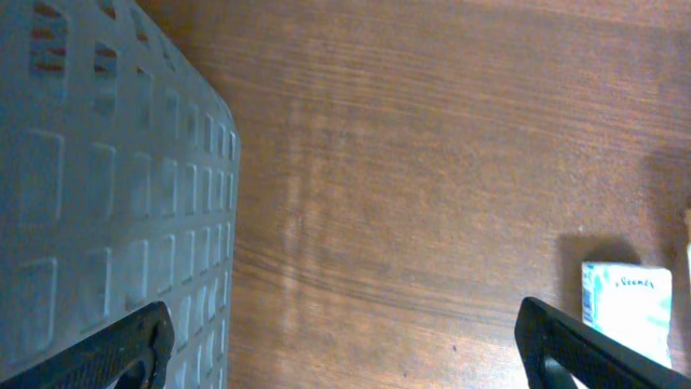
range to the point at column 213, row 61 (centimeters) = 32
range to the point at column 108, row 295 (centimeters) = 13
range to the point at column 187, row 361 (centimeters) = 21
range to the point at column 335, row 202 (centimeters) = 31
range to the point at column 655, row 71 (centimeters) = 29
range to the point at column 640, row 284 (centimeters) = 25
